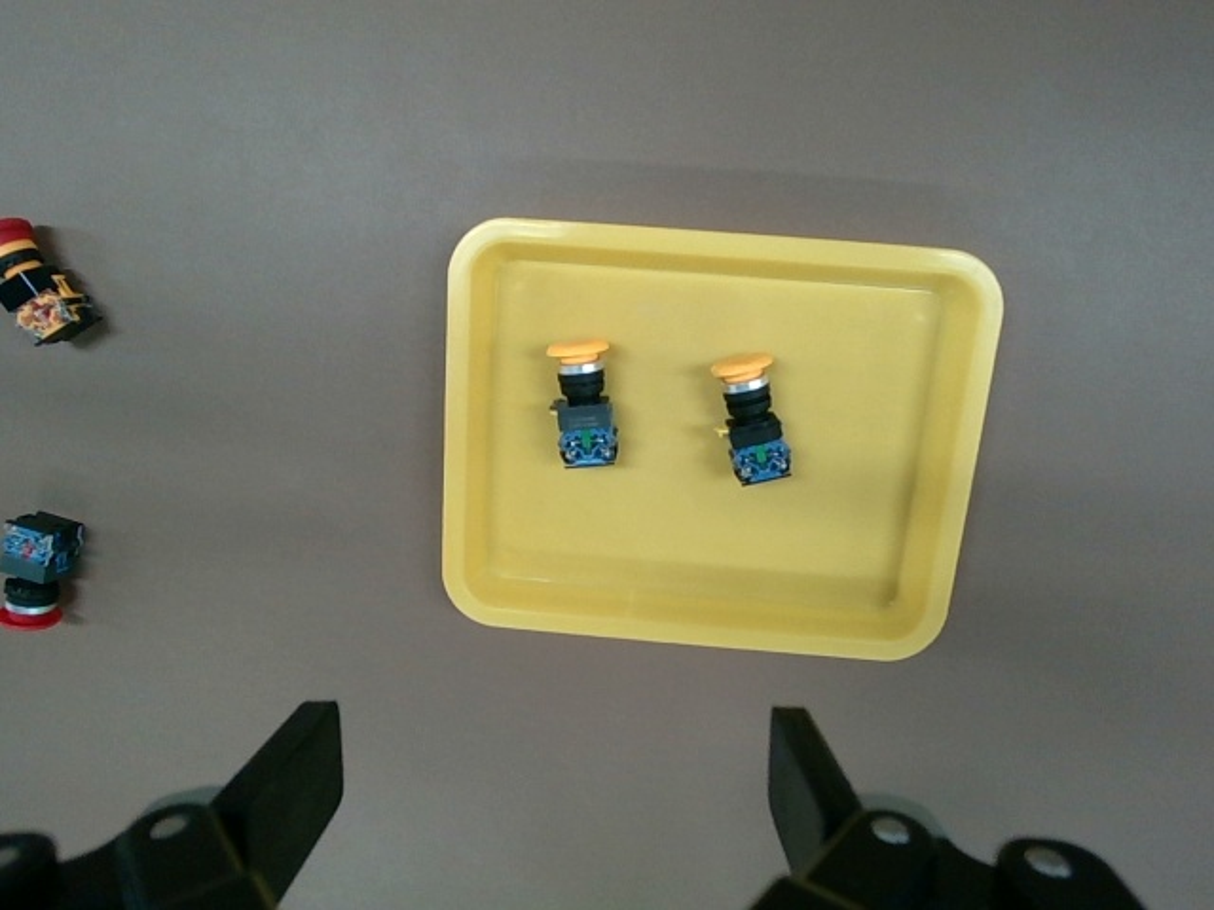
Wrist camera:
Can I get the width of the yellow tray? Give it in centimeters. 33.1 centimeters
